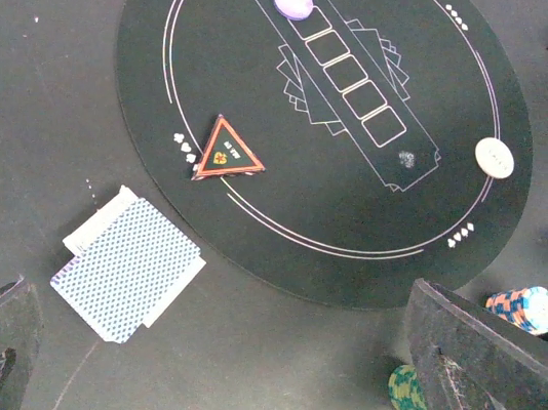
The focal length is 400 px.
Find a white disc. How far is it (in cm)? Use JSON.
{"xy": [496, 157], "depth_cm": 45.0}
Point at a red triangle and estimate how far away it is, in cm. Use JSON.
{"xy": [227, 149], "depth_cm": 36.5}
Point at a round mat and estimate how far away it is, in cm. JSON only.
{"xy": [200, 41], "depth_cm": 40.8}
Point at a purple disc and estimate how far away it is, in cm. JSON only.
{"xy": [291, 1], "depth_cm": 44.9}
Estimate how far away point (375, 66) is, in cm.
45.2
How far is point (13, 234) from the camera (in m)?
0.312
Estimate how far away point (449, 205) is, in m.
0.415
